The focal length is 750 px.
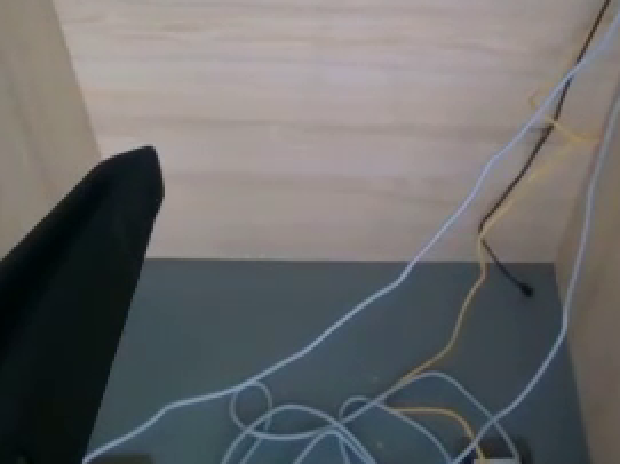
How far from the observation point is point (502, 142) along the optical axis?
3.745 feet

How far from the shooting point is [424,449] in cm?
117.0

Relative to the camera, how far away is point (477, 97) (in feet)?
3.53

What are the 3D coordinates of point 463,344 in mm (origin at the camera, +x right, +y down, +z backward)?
(257, 192, -1268)

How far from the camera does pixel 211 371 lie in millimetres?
1264

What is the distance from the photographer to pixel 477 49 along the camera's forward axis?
101.4 cm

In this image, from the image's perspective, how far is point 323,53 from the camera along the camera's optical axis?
1039 mm

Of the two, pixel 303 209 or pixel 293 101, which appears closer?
pixel 293 101

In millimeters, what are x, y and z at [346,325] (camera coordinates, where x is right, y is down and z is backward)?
(65, 163, -1297)

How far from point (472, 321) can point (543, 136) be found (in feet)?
1.15

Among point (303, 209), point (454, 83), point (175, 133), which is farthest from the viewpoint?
point (303, 209)

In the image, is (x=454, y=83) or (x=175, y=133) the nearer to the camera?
(x=454, y=83)

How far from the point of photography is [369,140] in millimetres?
1155

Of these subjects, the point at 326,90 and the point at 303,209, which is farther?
the point at 303,209

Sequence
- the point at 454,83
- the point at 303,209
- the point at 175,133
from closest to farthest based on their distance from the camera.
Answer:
the point at 454,83 < the point at 175,133 < the point at 303,209

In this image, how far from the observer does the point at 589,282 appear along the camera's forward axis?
45.64 inches

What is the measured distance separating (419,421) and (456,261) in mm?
304

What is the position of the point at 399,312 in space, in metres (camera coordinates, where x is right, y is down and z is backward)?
(0.155, 0.142, -1.307)

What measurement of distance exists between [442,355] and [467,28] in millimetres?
540

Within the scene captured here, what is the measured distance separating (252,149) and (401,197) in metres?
0.25

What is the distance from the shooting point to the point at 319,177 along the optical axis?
4.003ft

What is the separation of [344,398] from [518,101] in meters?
0.53

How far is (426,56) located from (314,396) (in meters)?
0.56
